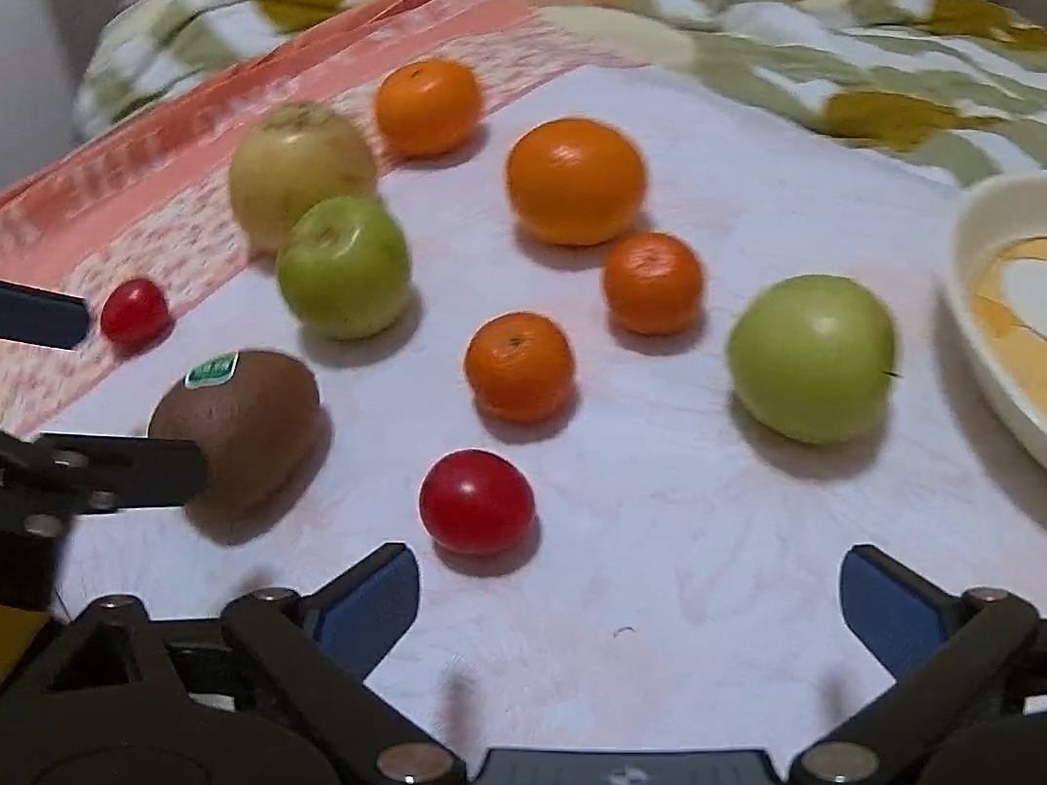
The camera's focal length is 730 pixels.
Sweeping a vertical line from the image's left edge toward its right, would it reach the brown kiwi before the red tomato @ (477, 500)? yes
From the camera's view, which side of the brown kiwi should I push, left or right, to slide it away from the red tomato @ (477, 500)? right
